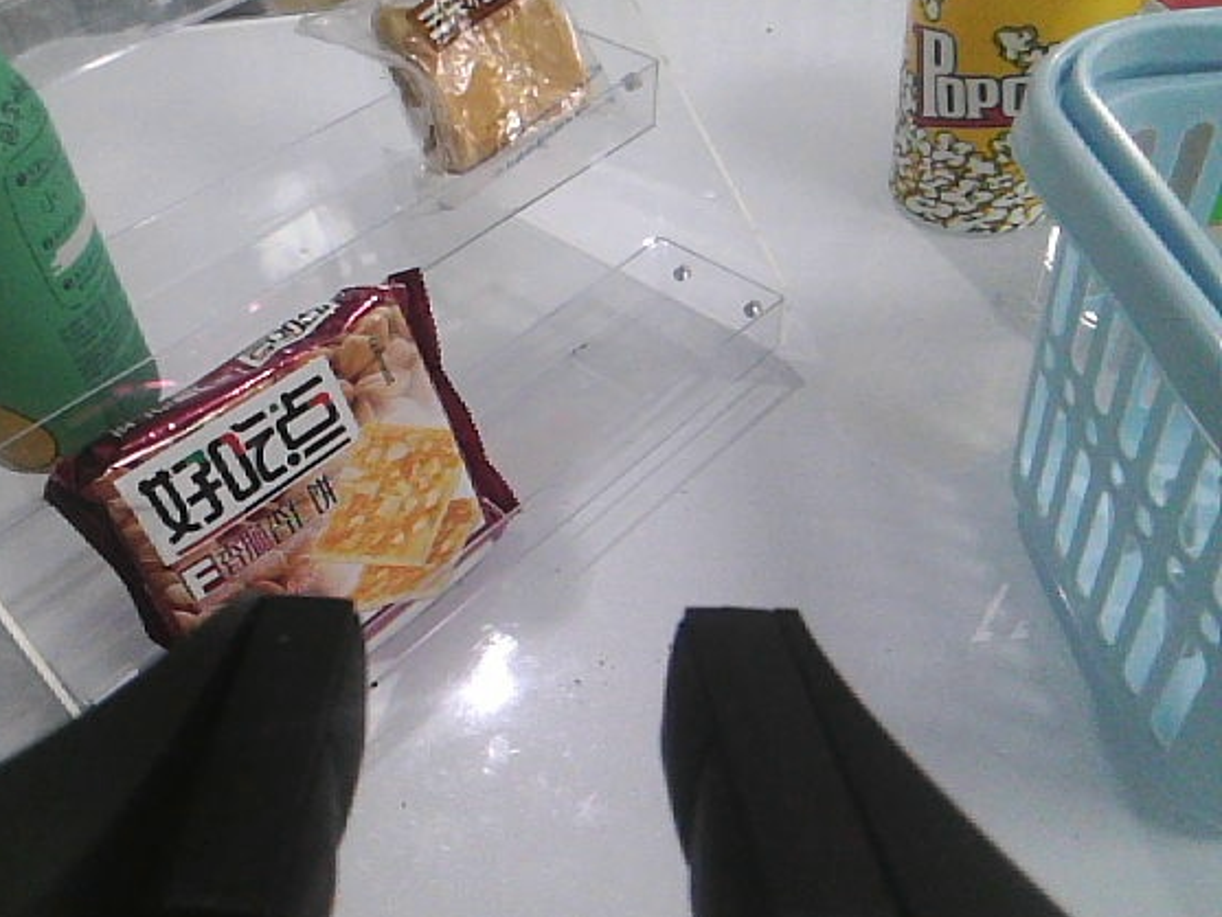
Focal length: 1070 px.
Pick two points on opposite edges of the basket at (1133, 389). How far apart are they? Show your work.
True size ≈ 23.8 cm
Opposite edges: (1117, 23), (1117, 738)
Apparent size = 738 - 23 = 715 px
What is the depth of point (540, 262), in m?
0.594
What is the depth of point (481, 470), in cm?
43.1
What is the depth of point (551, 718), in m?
0.400
